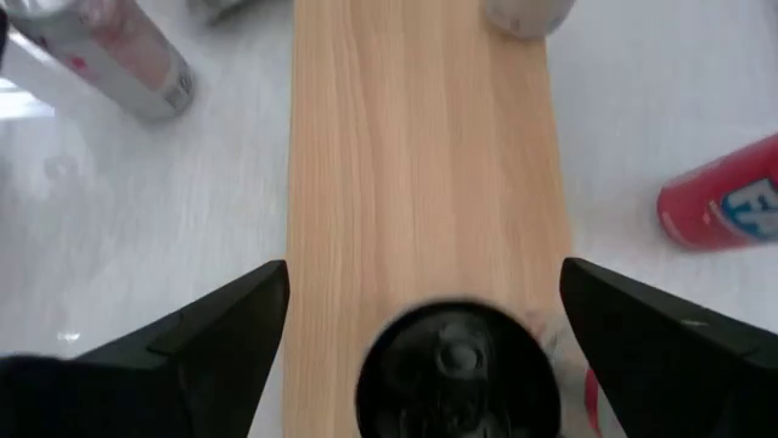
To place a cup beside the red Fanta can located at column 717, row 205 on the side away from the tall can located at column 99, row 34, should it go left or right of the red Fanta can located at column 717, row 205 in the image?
right
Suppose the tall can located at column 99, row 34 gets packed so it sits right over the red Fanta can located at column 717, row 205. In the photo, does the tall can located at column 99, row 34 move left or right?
right
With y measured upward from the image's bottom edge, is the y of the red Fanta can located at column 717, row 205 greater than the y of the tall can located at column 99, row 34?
no
